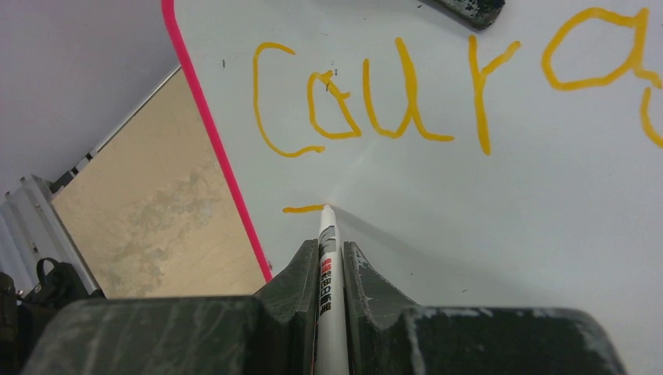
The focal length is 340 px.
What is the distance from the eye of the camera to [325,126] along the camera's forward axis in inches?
6.25

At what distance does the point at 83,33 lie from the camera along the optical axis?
0.46m

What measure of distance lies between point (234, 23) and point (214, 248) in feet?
0.89

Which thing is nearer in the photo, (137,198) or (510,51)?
(510,51)

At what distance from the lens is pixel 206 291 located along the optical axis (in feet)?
1.14

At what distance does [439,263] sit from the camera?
0.18m

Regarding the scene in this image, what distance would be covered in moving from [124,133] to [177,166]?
0.438 ft

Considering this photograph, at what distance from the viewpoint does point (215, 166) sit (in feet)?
1.34

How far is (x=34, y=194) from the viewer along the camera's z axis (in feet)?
1.59

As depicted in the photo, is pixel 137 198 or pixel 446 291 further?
pixel 137 198

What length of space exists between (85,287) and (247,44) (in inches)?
15.44

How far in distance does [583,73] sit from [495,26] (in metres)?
0.04

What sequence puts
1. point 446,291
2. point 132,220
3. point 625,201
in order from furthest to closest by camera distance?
point 132,220
point 446,291
point 625,201

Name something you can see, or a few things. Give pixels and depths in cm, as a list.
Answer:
- short orange stroke [302, 208]: 18.4 cm
- white marker [327, 258]: 12.2 cm

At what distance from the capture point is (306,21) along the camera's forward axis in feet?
0.46

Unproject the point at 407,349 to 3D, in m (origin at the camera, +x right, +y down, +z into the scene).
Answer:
(0.008, 0.018, 0.039)

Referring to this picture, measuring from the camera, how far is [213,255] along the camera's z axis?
36.1cm

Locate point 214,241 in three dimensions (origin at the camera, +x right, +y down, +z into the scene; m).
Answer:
(-0.134, 0.053, 0.367)
